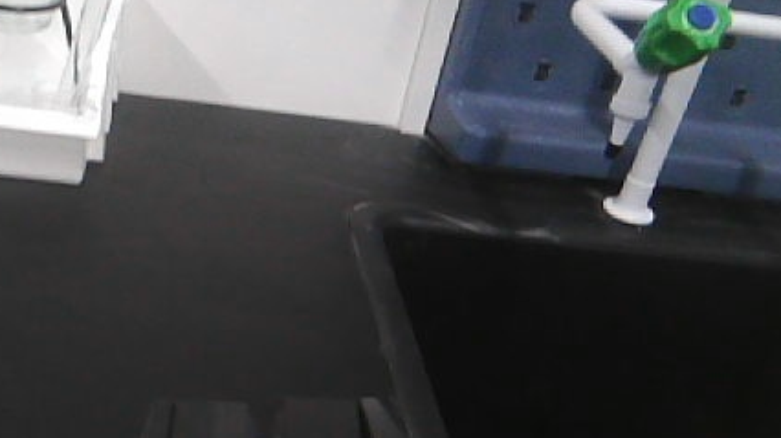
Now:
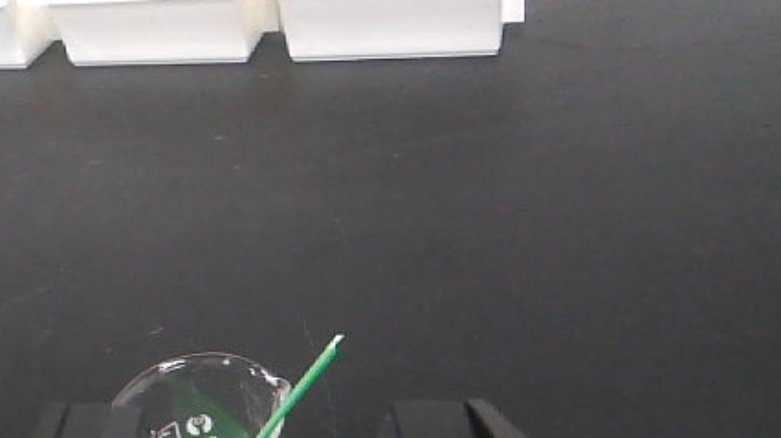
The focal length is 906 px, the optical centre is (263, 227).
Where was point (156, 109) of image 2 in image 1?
out of view
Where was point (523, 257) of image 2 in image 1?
[73, 343]
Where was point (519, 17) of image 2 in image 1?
[99, 157]
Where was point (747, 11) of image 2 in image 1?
[251, 176]
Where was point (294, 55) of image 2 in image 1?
out of view
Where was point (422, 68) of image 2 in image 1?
[21, 188]
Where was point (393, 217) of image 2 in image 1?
out of view
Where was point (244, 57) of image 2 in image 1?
out of view
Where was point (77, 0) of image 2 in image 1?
out of view
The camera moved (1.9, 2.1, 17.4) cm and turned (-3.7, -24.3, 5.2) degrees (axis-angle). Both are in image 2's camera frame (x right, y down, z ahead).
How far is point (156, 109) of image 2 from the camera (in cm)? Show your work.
In image 1: out of view, so can't triangulate
Depth ≈ 54.8 cm
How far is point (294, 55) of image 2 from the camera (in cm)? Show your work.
In image 1: out of view, so can't triangulate
Depth ≈ 57.3 cm
